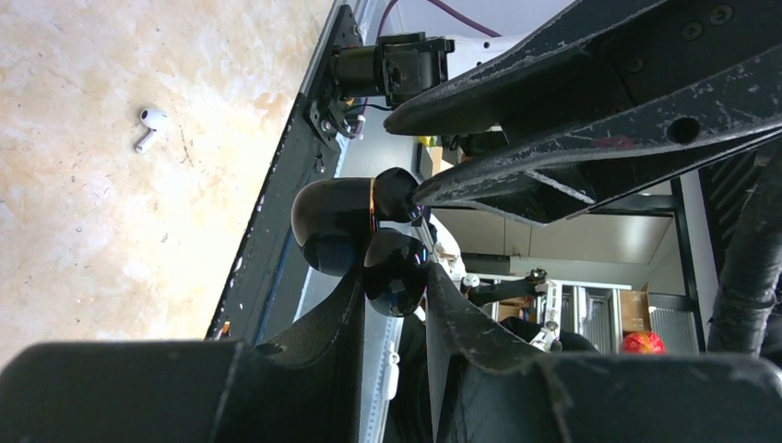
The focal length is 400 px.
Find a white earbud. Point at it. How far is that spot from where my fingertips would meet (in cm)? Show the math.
Where the fingertips would meet: pixel (397, 273), depth: about 14.9 cm
White earbud: pixel (156, 120), depth: about 26.2 cm
Forward = object depth - fingertip depth = 26.2 - 14.9 = 11.3 cm
Right of the fingertips: about -16.0 cm
Down from the fingertips: about -8.6 cm
Distance = sqrt(forward^2 + right^2 + down^2) = sqrt(11.3^2 + (-16.0)^2 + (-8.6)^2) = 21.4 cm
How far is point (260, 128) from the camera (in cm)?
38.5
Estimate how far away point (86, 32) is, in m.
0.23
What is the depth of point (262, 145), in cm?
38.9
